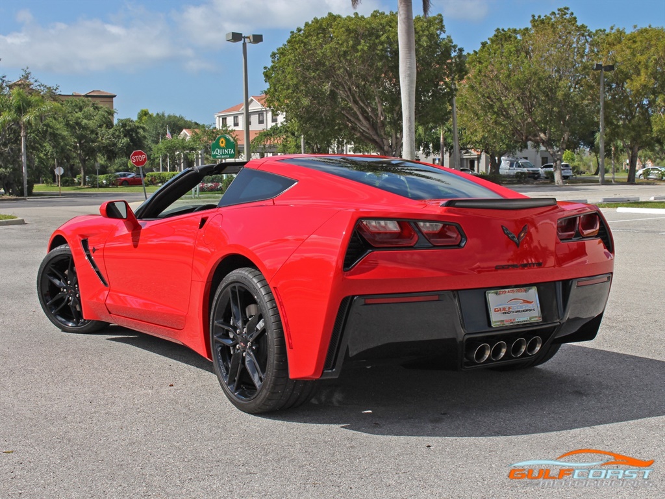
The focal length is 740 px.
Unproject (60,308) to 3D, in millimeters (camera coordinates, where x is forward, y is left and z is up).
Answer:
(6195, 2290, -499)

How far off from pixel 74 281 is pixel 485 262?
12.4ft

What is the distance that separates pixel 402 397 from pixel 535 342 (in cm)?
82

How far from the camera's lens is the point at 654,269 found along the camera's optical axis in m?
9.60

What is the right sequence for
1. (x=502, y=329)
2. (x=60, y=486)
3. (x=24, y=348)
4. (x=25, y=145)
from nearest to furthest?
(x=60, y=486)
(x=502, y=329)
(x=24, y=348)
(x=25, y=145)

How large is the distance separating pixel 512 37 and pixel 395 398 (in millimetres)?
52871

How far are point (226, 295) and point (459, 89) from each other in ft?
180

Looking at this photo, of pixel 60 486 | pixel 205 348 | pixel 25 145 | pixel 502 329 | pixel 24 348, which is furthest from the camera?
pixel 25 145

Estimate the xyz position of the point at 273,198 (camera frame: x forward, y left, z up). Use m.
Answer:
(4.00, 0.32, 0.28)

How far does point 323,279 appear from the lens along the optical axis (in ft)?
11.0

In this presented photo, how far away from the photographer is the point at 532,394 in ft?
13.8

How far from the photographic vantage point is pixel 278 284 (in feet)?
11.7

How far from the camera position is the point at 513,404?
13.1 ft

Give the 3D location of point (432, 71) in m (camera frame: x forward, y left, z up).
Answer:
(42.56, -5.79, 10.29)

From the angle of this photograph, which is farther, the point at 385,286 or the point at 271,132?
the point at 271,132

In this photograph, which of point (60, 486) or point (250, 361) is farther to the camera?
point (250, 361)

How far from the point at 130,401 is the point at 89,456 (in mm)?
881

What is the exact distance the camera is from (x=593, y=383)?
440cm

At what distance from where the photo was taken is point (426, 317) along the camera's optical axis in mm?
3389

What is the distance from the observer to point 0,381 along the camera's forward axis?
4.67 metres

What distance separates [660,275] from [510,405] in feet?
19.7

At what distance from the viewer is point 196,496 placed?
2855 mm

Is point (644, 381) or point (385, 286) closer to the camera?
point (385, 286)
